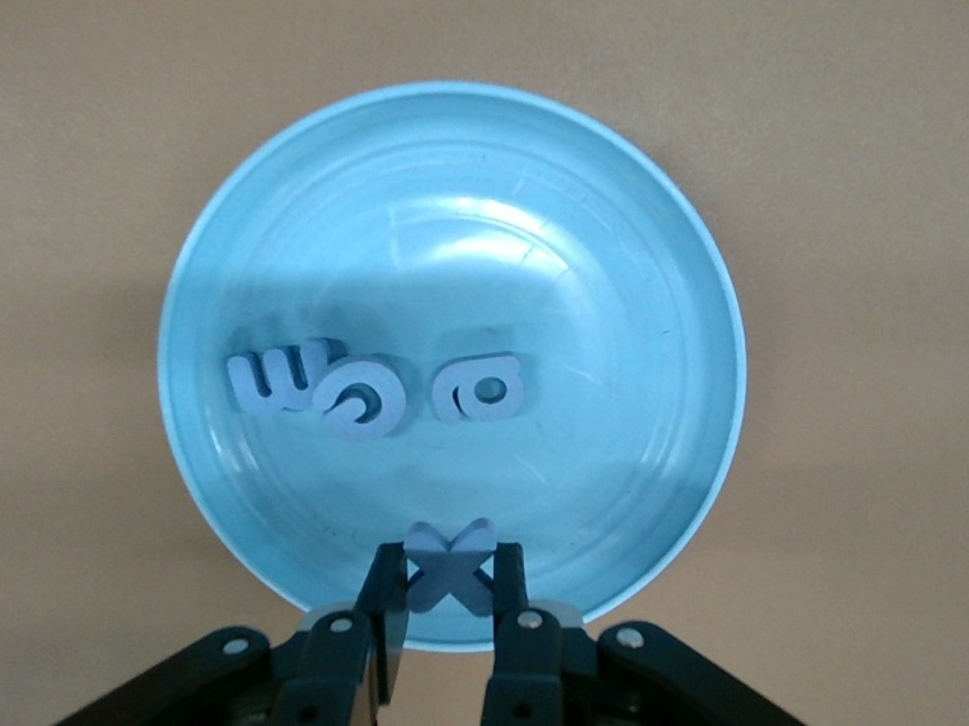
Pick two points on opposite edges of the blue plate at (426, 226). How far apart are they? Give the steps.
Actual size: about 19.3 cm
Edges: (161, 338), (744, 357)
Size in the image = sqrt((744 - 161)^2 + (357 - 338)^2) = 583 px
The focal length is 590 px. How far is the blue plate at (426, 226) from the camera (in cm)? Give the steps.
Distance = focal length * actual size / size in the image = 590 * 19.3 / 583 = 19.5 cm
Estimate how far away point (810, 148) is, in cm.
20.1
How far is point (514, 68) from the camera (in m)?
0.198
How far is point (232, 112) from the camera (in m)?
0.202
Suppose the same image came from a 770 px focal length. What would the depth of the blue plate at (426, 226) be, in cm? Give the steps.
Distance = focal length * actual size / size in the image = 770 * 19.3 / 583 = 25.5 cm
